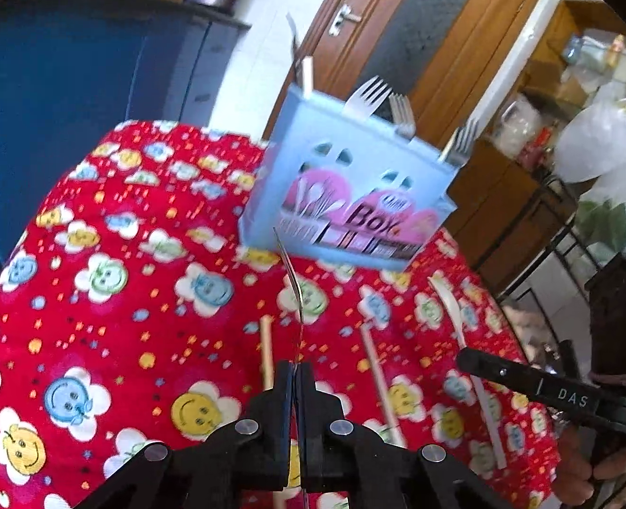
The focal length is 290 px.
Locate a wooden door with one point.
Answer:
(413,48)

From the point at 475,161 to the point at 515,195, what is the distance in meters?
0.349

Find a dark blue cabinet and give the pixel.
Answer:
(80, 91)

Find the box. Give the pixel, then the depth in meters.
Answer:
(351, 195), 0.229 meters

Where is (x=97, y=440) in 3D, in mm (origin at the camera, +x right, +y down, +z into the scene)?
(-106, 87, 92)

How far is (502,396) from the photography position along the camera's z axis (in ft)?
0.787

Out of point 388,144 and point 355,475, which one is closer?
point 355,475

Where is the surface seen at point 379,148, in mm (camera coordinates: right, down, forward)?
(49, -80, 205)

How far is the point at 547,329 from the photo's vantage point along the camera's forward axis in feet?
1.704

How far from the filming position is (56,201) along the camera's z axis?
0.198 meters

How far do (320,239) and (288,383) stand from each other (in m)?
0.173

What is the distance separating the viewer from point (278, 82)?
1.230m

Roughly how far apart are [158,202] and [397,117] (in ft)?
0.798

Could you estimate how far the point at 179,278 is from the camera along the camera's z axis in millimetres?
185

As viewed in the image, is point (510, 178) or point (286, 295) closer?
point (286, 295)

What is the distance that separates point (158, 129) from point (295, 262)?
0.299 meters

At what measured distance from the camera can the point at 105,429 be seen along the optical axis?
0.098m

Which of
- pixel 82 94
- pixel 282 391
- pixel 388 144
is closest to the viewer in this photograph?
pixel 282 391

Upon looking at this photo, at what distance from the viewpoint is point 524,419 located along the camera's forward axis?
23.1cm

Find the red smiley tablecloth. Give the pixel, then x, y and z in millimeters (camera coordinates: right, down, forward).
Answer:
[114, 328], at (-118, 41, 141)

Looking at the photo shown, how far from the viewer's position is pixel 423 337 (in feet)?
0.846

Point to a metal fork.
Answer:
(297, 290)
